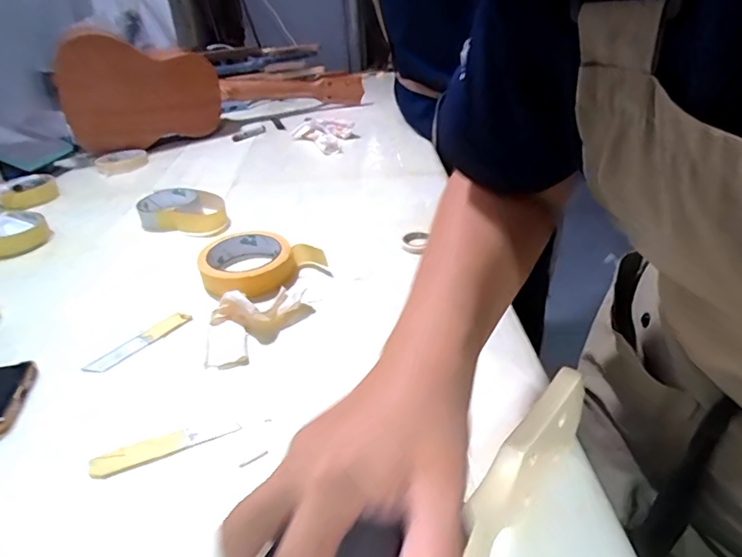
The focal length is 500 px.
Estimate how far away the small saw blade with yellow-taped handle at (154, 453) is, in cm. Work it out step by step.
Endpoints: (88, 473), (234, 422)
Real size ≈ 11.2 cm
Size in pixels = √((234 − 88)² + (473 − 422)²) = 155 px
Depth = focal length × real size / size in pixels = 500 × 11.2 / 155 = 36.1 cm
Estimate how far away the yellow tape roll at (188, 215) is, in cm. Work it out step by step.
Endpoints: (136, 208), (227, 216)
Real size ≈ 12.1 cm
Size in pixels = √((227 − 136)² + (216 − 208)²) = 91 px
Depth = focal length × real size / size in pixels = 500 × 12.1 / 91 = 66.5 cm
